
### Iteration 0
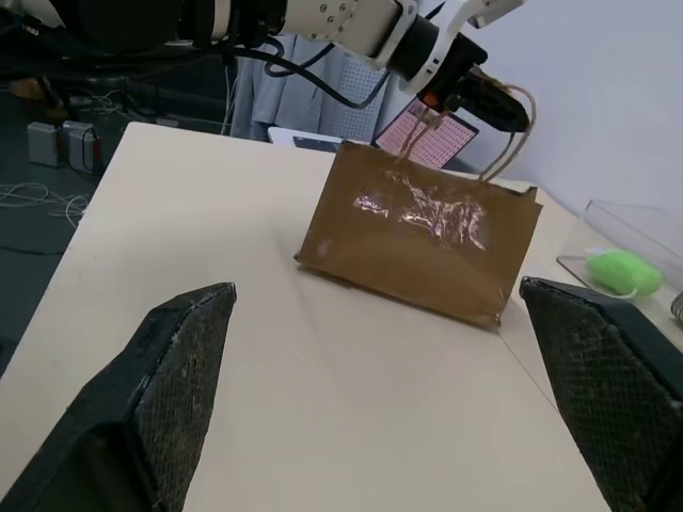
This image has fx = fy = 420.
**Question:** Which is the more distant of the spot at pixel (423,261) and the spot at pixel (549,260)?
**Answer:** The spot at pixel (549,260).

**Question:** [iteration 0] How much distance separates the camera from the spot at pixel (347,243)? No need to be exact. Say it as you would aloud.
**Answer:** Thirty-nine centimetres.

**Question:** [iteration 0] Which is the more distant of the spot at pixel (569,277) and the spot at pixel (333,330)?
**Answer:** The spot at pixel (569,277).


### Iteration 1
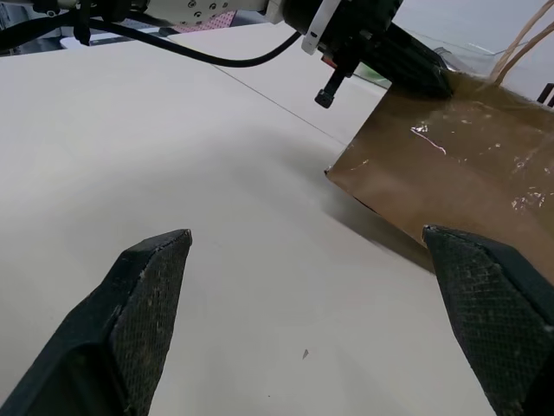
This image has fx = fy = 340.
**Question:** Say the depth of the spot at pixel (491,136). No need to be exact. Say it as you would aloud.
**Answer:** Twenty-five centimetres.

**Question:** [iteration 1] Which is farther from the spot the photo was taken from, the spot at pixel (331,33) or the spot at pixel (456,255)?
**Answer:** The spot at pixel (331,33).

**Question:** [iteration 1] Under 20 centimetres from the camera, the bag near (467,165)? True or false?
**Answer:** False.

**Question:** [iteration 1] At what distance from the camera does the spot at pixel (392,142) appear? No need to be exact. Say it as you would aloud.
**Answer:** Twenty-seven centimetres.

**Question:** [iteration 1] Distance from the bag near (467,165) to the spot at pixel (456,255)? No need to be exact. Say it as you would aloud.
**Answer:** Twenty centimetres.

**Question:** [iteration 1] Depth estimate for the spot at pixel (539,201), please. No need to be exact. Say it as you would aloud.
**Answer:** Twenty-four centimetres.

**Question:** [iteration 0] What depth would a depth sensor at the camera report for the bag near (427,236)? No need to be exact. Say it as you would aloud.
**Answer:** Thirty-nine centimetres.

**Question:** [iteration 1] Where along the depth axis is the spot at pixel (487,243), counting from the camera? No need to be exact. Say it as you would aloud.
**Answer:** Eight centimetres.

